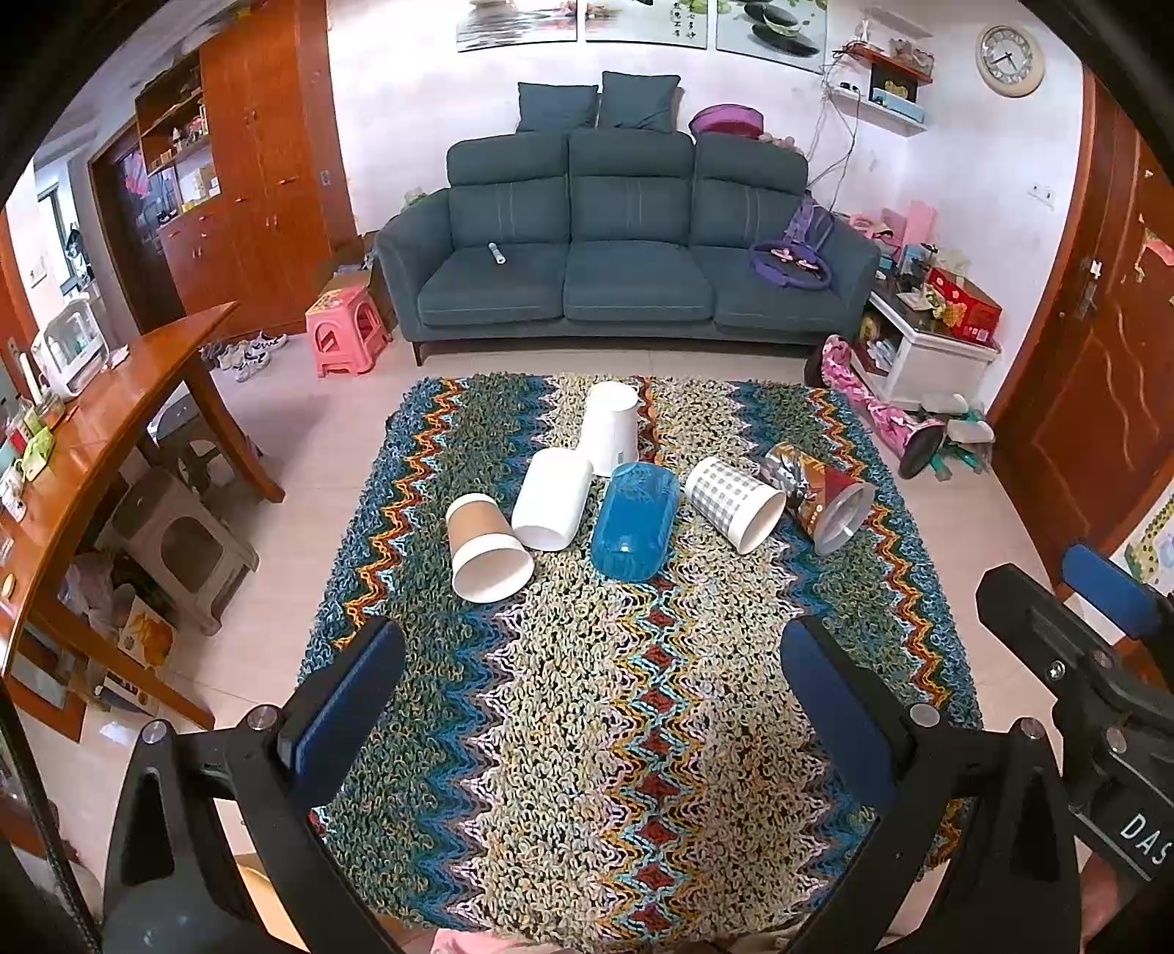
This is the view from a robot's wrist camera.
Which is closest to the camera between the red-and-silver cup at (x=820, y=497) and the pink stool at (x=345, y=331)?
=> red-and-silver cup
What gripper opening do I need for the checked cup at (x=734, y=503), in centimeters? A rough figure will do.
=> 6
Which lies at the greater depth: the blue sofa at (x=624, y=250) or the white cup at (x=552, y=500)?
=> blue sofa
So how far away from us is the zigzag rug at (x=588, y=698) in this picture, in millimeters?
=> 335
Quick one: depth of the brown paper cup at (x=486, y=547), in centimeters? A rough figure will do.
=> 35
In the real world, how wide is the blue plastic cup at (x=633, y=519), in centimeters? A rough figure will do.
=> 7
